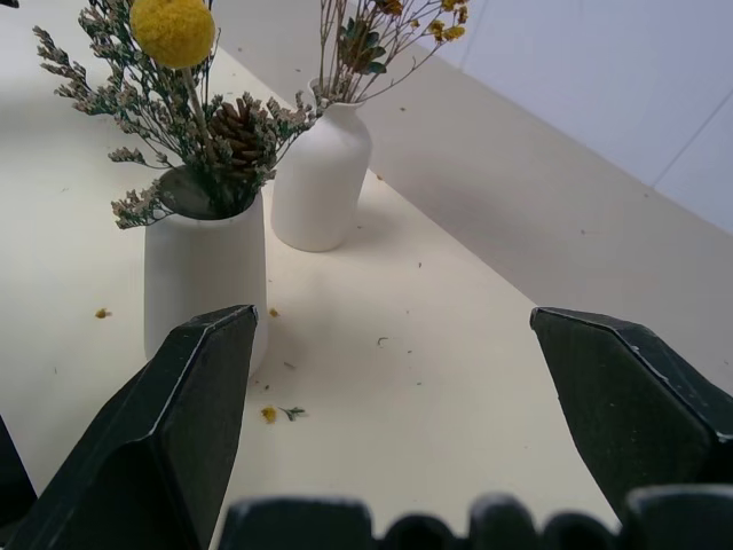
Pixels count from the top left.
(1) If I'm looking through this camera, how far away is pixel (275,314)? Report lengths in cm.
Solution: ~36.1 centimeters.
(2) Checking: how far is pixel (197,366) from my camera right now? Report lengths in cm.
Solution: ~7.0 centimeters.
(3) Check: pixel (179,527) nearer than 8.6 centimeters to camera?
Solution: Yes.
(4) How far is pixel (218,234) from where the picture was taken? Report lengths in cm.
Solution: ~21.4 centimeters.
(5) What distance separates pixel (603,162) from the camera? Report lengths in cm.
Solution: ~70.3 centimeters.
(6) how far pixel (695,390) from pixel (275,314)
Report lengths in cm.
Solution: ~32.0 centimeters.
